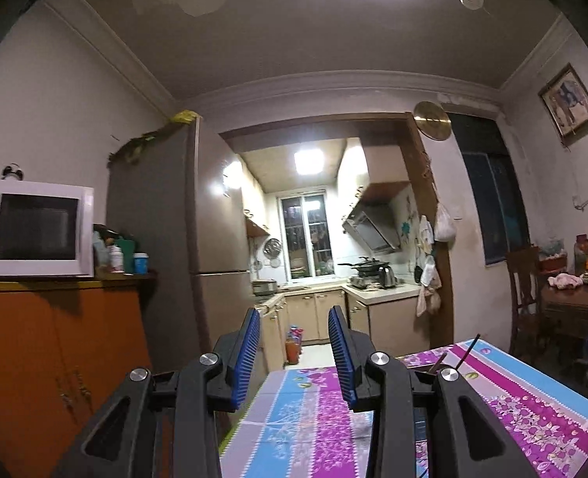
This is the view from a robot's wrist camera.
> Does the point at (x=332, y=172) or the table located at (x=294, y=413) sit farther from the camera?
the point at (x=332, y=172)
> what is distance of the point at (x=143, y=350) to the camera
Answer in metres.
about 0.723 m
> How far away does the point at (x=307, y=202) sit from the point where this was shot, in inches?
about 152.8 in
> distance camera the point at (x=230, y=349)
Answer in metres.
about 0.088 m
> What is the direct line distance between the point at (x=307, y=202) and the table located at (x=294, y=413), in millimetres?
about 3563 mm
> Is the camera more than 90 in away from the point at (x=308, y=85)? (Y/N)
N
